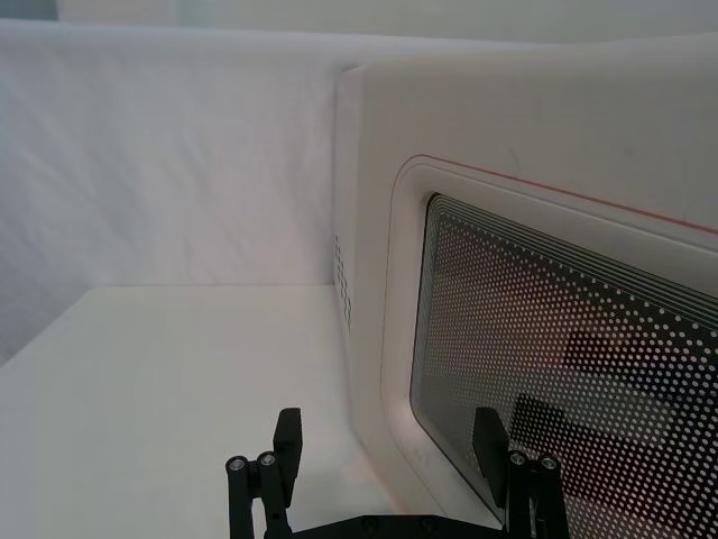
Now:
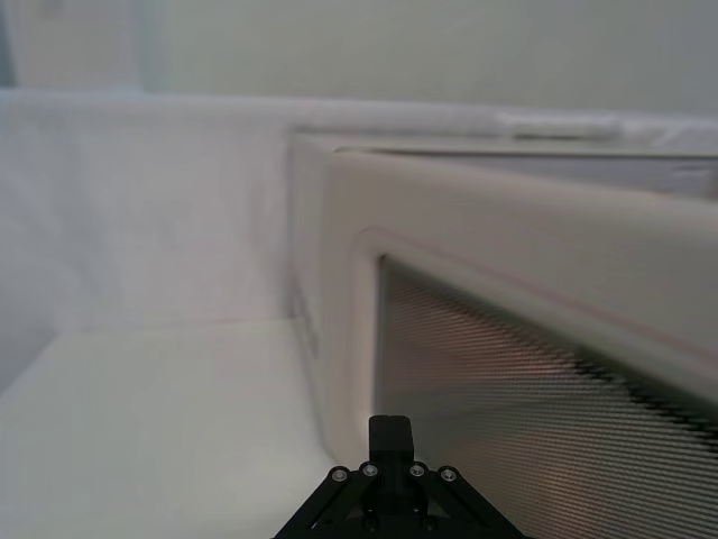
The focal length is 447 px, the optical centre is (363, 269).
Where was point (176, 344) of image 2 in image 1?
[206, 305]
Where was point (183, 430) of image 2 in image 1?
[199, 400]
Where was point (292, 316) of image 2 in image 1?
[332, 283]
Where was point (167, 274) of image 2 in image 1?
[200, 231]
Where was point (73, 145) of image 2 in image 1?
[102, 84]
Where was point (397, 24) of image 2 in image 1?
out of view
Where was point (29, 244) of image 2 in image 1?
[60, 192]
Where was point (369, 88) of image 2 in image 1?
[430, 28]
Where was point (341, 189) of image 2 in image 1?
[381, 108]
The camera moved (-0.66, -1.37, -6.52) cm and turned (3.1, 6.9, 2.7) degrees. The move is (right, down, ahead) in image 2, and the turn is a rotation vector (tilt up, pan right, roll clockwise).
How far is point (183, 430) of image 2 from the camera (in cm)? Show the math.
Same point in image 1: (199, 400)
Lens distortion: small
Corrected for the turn = (199, 400) rotated by (-3.1, -6.9, -2.7) degrees = (139, 444)
Disparity in x = 139 - 183 = -44 px
Pixels from centre = 139 - 363 = -224 px
Depth = (focal length × move right - pixels from centre × move ahead) / disparity = (447 × (-0.66) - (-224) × (-6.52)) / (-44) = (-295.02 - 1460.48) / (-44) = -1755.5 / (-44) = 39.9 cm
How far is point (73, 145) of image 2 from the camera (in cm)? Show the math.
Same point in image 1: (102, 84)
Lens distortion: small
Corrected for the turn = (102, 84) rotated by (-3.1, -6.9, -2.7) degrees = (22, 112)
Disparity in x = 22 - 73 = -51 px
Pixels from centre = 22 - 363 = -341 px
Depth = (focal length × move right - pixels from centre × move ahead) / disparity = (447 × (-0.66) - (-341) × (-6.52)) / (-51) = (-295.02 - 2223.32) / (-51) = -2518.34 / (-51) = 49.4 cm
